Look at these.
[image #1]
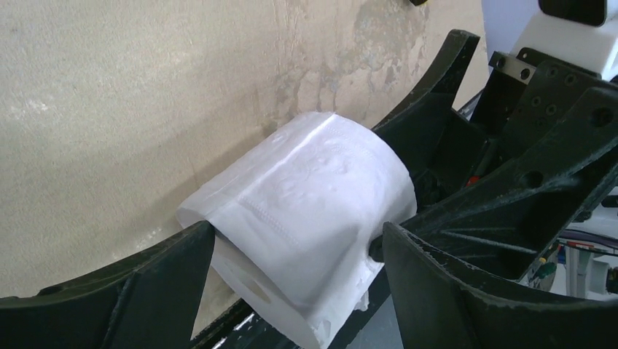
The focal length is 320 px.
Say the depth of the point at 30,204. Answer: 15.5 centimeters
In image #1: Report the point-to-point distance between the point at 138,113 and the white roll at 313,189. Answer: 11.6 centimeters
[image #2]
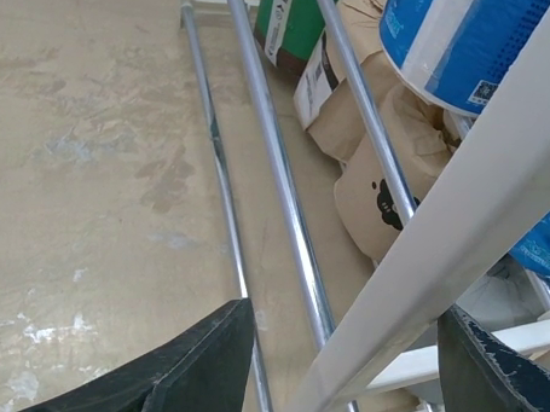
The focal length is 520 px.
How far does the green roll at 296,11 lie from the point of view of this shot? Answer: 47.2 centimeters
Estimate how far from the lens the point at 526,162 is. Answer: 7.8 centimeters
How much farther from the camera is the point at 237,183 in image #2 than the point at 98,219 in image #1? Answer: 30.4 centimeters
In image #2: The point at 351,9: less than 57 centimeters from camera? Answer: yes
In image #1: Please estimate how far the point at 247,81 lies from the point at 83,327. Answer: 19.5 centimeters
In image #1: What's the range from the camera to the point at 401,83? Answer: 36.2 centimeters
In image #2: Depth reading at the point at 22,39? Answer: 53.4 centimeters
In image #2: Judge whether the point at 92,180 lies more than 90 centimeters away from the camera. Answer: no
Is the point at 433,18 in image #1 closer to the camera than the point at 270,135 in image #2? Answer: no
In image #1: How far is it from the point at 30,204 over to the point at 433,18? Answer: 43.6 centimeters
